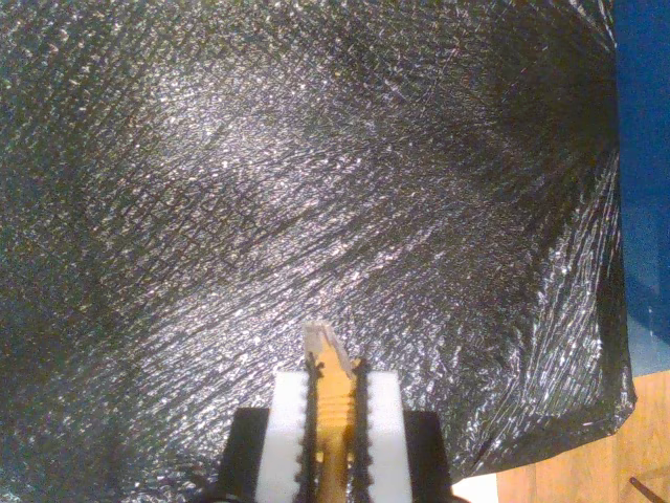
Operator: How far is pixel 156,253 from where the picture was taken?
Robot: Pixel 156,253 is at a depth of 34.6 cm.
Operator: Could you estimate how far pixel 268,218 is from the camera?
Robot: The camera sees pixel 268,218 at a depth of 35.8 cm.
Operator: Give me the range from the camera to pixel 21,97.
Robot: Pixel 21,97 lies at roughly 32.2 cm from the camera.
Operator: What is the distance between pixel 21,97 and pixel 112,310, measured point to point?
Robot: The real-world distance between pixel 21,97 and pixel 112,310 is approximately 11.7 cm.
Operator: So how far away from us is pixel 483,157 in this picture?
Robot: The image puts pixel 483,157 at a depth of 38.4 cm.
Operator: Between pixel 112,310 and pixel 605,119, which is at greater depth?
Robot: Of pixel 112,310 and pixel 605,119, the more distant from the viewpoint is pixel 605,119.
